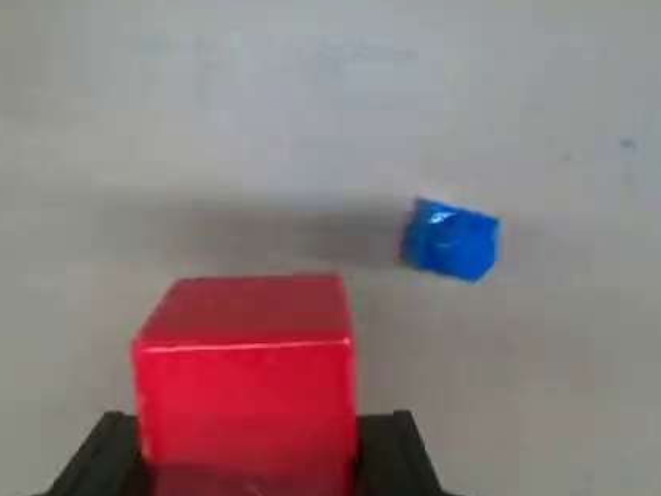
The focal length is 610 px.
1. Estimate the distance between the camera and the large glossy red wooden cube at (246, 400). Answer in cm. Number only.
12.0
2. Along the viewing direction, how far away is the small dark blue wooden cube at (452, 238)? Answer in cm. Number only.
27.8
3. Relative to the camera, is the point at (296, 436) farther off than the point at (145, 262)? (Y/N)
N.
4. i need the depth for the point at (608, 13)
Answer in cm. Number only.
29.8
5. Kindly provide the distance between the large glossy red wooden cube at (246, 400) and the point at (155, 166). Answer in cm. Number only.
20.4
6. What's the range from the camera to the point at (414, 344)? Answer in cm. Number only.
32.2
7. Distance of the point at (155, 166) from camera < 50cm? (Y/N)
Y.
